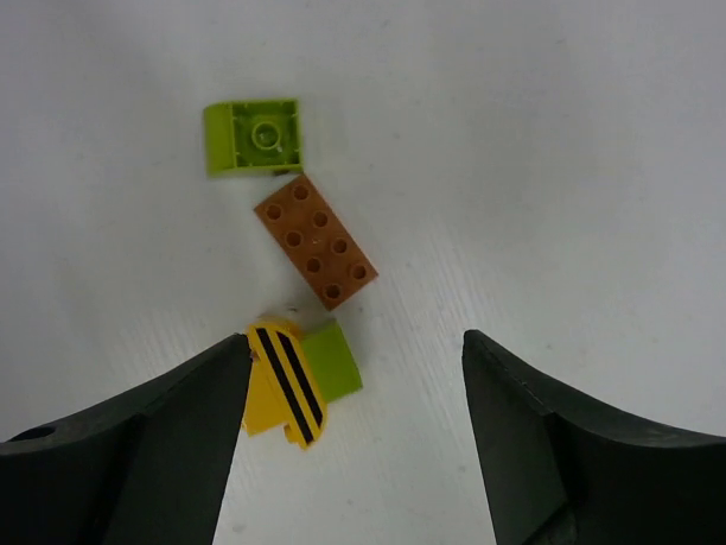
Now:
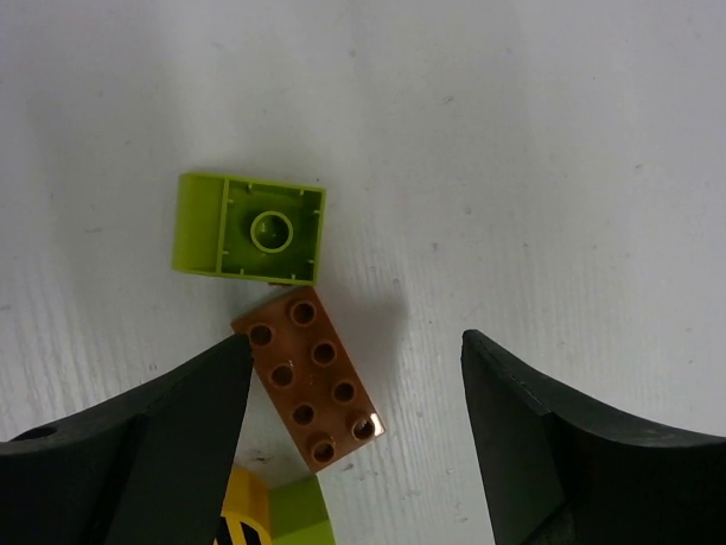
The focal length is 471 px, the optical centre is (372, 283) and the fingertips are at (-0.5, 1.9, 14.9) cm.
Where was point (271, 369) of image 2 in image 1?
[285, 235]
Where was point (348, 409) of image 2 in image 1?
[346, 260]
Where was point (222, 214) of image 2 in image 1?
[231, 128]
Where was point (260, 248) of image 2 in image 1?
[260, 148]
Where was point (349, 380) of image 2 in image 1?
[342, 238]
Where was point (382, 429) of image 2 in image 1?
[374, 272]
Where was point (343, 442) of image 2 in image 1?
[347, 285]
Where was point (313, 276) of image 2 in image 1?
[300, 160]
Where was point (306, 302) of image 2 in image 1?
[301, 185]
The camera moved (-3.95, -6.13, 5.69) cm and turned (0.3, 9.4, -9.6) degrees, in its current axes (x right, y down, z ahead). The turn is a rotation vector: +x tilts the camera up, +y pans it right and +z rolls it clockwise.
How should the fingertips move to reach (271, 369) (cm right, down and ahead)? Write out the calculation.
Same point in image 1: (285, 235)
Lens distortion: small
With the camera's turn undone = (285, 235) rotated by (-0.3, -9.4, 9.6) degrees = (212, 214)
Parallax in y = 214 - 369 = -155 px
Pixels from centre = 214 - 283 = -69 px
Depth = (focal length * move down - pixels from centre * move ahead) / parallax = (471 * (-6.13) - (-69) * 5.69) / (-155) = (-2887.23 - (-392.61)) / (-155) = -2494.62 / (-155) = 16.1 cm
Right of the camera = (x - centre x) * depth / focal length = (271 - 372) * 16.1 / 471 = -3.5 cm
Down from the camera = (y - centre y) * depth / focal length = (369 - 283) * 16.1 / 471 = 2.9 cm
From the fingertips = (right, down, depth) - fingertips = (-3.5, 2.9, 16.1) - (-0.5, 1.9, 14.9) = (-3.0, 1.0, 1.2) cm
Between the fingers? maybe
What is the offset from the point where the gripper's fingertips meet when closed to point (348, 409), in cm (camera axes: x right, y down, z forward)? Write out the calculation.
Same point in image 1: (346, 260)
Lens distortion: small
With the camera's turn undone = (346, 260) rotated by (-0.3, -9.4, 9.6) degrees = (272, 251)
Parallax in y = 251 - 409 = -158 px
Pixels from centre = 251 - 283 = -32 px
Depth = (focal length * move down - pixels from centre * move ahead) / parallax = (471 * (-6.13) - (-32) * 5.69) / (-158) = (-2887.23 - (-182.08)) / (-158) = -2705.15 / (-158) = 17.1 cm
Right of the camera = (x - centre x) * depth / focal length = (348 - 372) * 17.1 / 471 = -0.9 cm
Down from the camera = (y - centre y) * depth / focal length = (409 - 283) * 17.1 / 471 = 4.6 cm
From the fingertips = (right, down, depth) - fingertips = (-0.9, 4.6, 17.1) - (-0.5, 1.9, 14.9) = (-0.4, 2.7, 2.2) cm
Between the fingers? no
